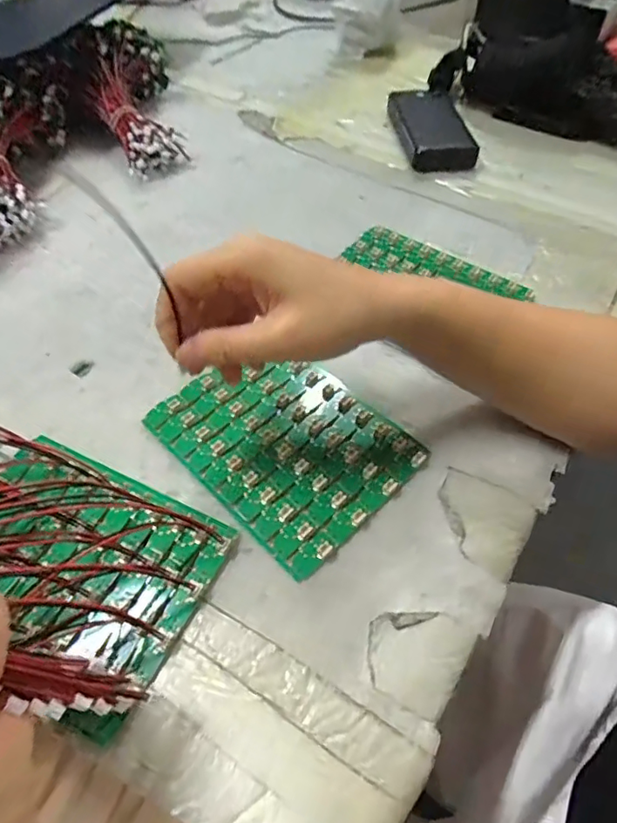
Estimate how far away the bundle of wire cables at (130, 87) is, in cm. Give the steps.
Endpoints: (109, 20), (149, 174)
Real size ≈ 18.6 cm
Apparent size = √((149 - 109)² + (174 - 20)²) = 159 px
Focal length ≈ 530 px
Distance from the camera = focal length × real size / apparent size = 530 × 18.6 / 159 = 62.0 cm
